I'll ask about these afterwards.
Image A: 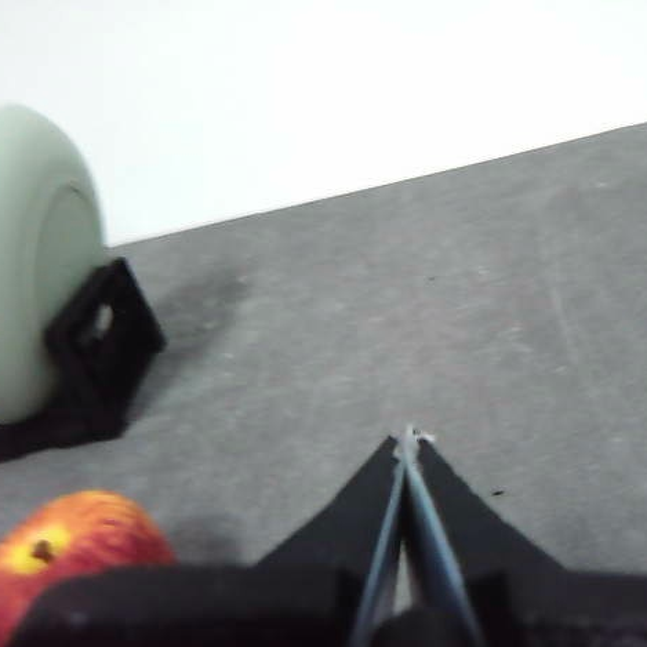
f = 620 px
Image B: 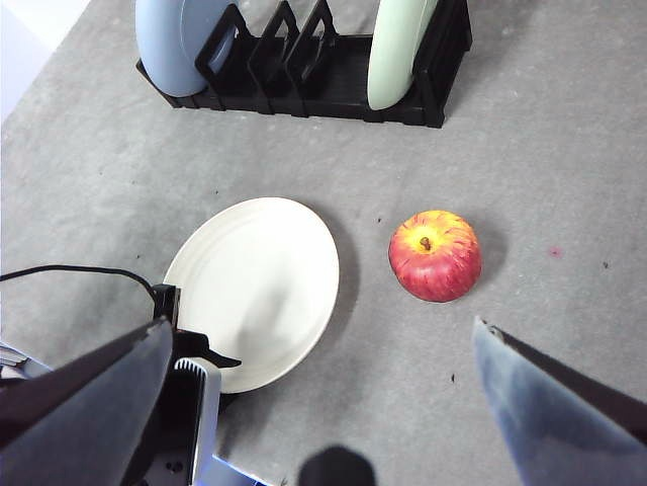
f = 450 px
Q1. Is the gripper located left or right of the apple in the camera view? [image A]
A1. right

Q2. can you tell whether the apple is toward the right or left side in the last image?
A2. right

